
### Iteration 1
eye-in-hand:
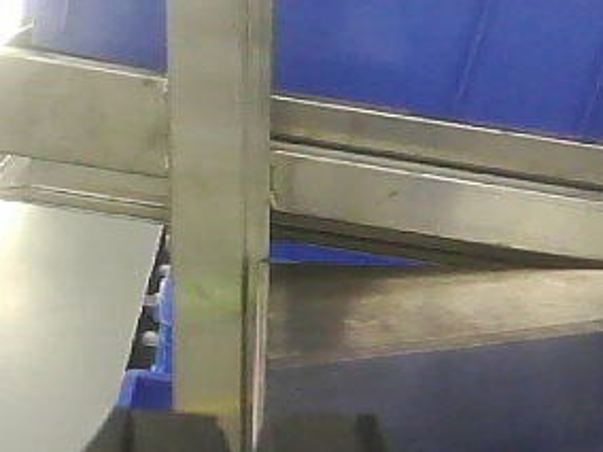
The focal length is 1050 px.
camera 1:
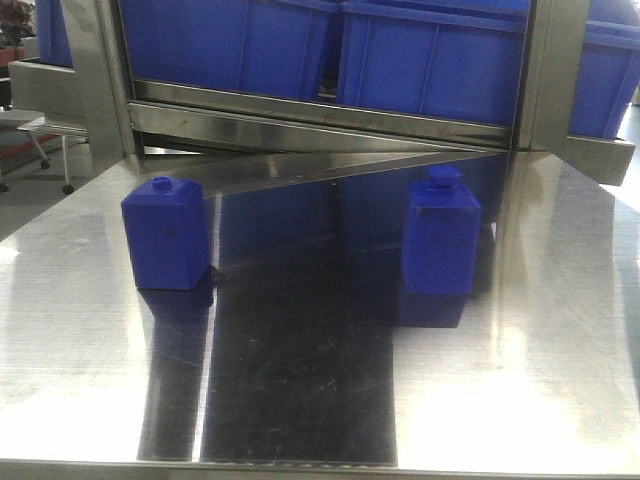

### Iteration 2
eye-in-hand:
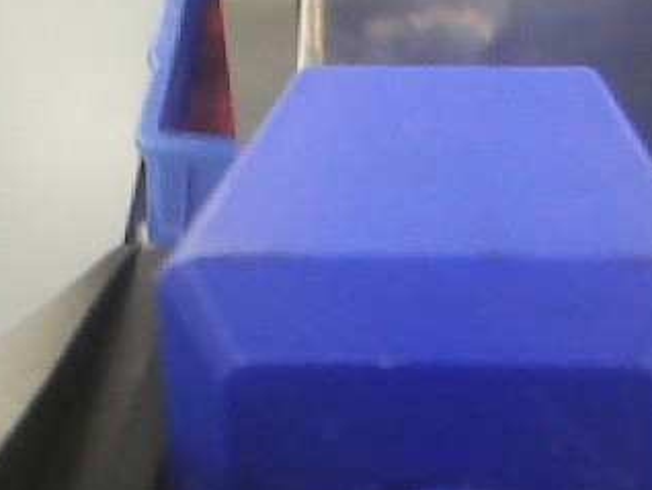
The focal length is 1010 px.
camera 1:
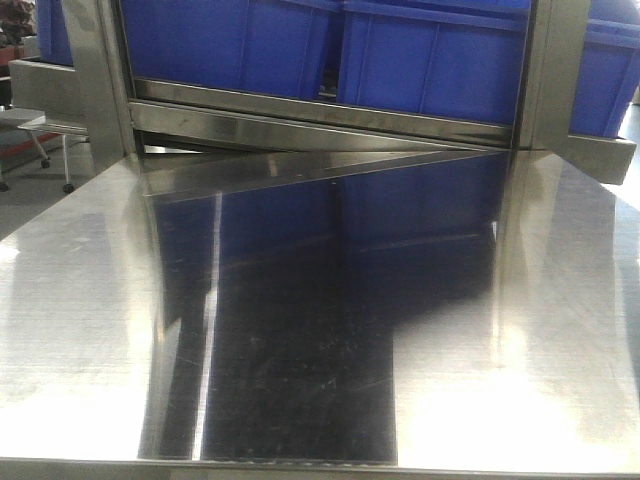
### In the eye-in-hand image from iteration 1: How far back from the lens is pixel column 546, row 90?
77.7 centimetres.

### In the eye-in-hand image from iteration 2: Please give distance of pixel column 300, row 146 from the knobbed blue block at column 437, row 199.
2.3 centimetres.

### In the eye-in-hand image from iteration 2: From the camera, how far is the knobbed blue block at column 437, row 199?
8.8 centimetres.

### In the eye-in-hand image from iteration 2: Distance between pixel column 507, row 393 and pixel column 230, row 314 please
2.0 centimetres.

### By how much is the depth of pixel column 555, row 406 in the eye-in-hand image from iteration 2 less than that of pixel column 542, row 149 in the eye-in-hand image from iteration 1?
63.9 centimetres.

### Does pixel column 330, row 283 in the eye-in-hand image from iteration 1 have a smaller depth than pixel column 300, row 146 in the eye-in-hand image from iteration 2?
No.

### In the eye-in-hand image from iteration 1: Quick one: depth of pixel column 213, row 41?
61.1 centimetres.

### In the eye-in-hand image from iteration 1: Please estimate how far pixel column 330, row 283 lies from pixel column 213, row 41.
16.0 centimetres.

